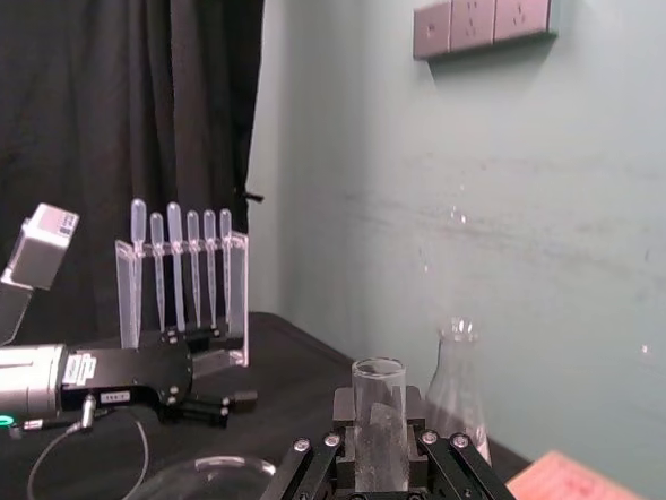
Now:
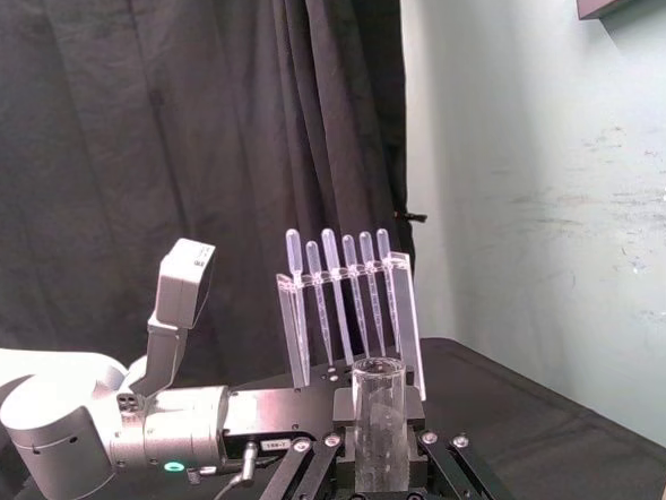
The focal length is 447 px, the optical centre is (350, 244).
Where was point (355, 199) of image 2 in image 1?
[197, 172]
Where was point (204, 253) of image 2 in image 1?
[68, 221]
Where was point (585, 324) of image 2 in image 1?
[384, 308]
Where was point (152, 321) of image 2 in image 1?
[4, 279]
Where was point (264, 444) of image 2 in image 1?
[103, 396]
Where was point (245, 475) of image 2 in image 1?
[85, 424]
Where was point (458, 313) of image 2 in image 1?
[281, 291]
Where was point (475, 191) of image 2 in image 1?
[311, 182]
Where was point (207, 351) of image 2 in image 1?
out of view
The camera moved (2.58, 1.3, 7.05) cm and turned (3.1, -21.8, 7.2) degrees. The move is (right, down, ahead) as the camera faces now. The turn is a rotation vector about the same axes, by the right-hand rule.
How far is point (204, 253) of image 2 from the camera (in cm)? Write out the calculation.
In image 1: (68, 221)
Lens distortion: small
Corrected for the turn = (68, 221) rotated by (-3.1, 21.8, -7.2) degrees = (268, 268)
Shift in x = 268 - 204 = 64 px
Pixels from centre = 268 - 350 = -82 px
Depth = (focal length · move right - pixels from centre · move ahead) / shift = (447 · 2.58 - (-82) · 7.05) / 64 = (1153.26 - (-578.1)) / 64 = 1731.36 / 64 = 27.1 cm
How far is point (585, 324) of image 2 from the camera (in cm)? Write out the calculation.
In image 1: (384, 308)
Lens distortion: small
Corrected for the turn = (384, 308) rotated by (-3.1, 21.8, -7.2) degrees = (581, 325)
Shift in x = 581 - 585 = -4 px, too small to triangulate
Depth ≈ 85.3 cm
